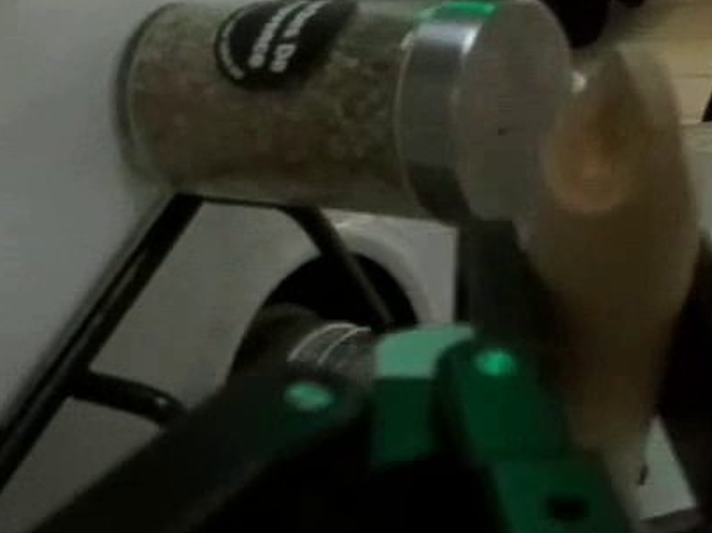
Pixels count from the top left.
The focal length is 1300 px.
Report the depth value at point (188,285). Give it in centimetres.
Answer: 32.4 cm
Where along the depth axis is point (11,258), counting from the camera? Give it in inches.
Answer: 10.3 in
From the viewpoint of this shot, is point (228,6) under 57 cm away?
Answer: Yes
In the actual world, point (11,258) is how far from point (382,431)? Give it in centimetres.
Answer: 15.7 cm
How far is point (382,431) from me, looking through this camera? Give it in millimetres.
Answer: 125 mm
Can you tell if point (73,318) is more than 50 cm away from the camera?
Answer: No
